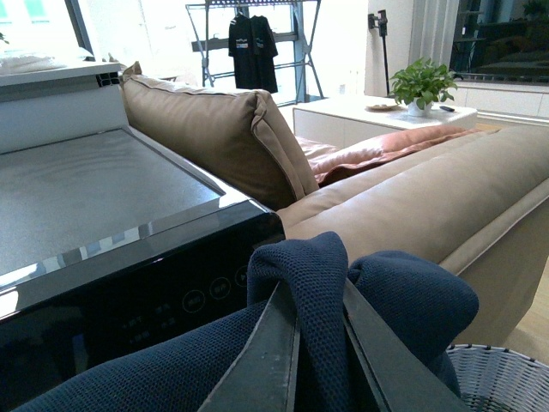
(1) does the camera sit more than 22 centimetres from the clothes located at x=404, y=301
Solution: No.
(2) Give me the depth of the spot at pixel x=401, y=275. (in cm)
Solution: About 11 centimetres.
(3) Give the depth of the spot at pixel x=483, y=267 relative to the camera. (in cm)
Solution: About 61 centimetres.
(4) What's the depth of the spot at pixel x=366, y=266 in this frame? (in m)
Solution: About 0.11 metres.
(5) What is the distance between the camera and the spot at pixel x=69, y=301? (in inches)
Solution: About 8 inches.
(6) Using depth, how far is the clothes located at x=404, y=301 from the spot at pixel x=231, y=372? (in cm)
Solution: About 6 centimetres.
